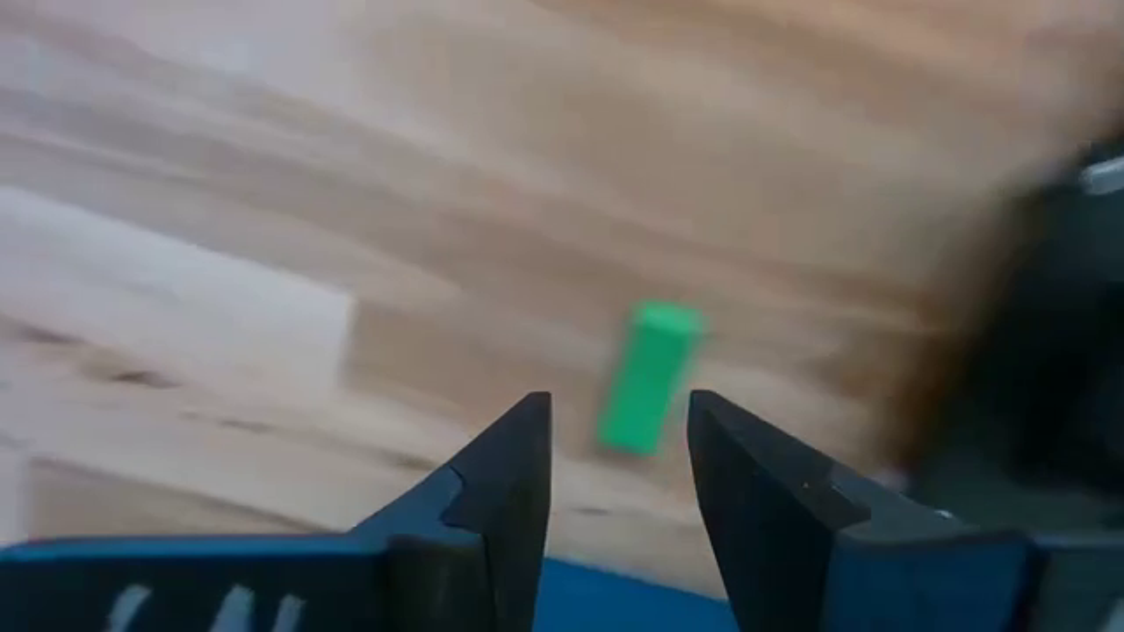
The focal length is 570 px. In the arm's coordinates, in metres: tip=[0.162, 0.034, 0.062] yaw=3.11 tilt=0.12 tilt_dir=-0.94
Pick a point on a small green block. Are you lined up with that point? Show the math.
Small green block: pixel (670, 325)
Going straight down, the gripper lands at: (624, 311)
Error right in the image ≈ 0.014 m
Error up in the image ≈ -0.005 m
Image right, in the arm's axes = (cos(yaw), sin(yaw)) = (cos(3.11), sin(3.11)) = (-1.000, 0.032)
Image up, in the arm's axes = (-sin(yaw), cos(yaw)) = (-0.032, -1.000)
Move = error right × image right + error up × image up = 0.014 × (-1.000, 0.032) + (-0.005) × (-0.032, -1.000) = (-0.014, 0.005) m
New position = tip + move = (0.162, 0.034) + (-0.014, 0.005) = (0.148, 0.039) m
Distance to move = √((-0.014)² + 0.005²) = 0.015 m
Lined up (within 0.02 m)? 0.015 < 0.02, so yes
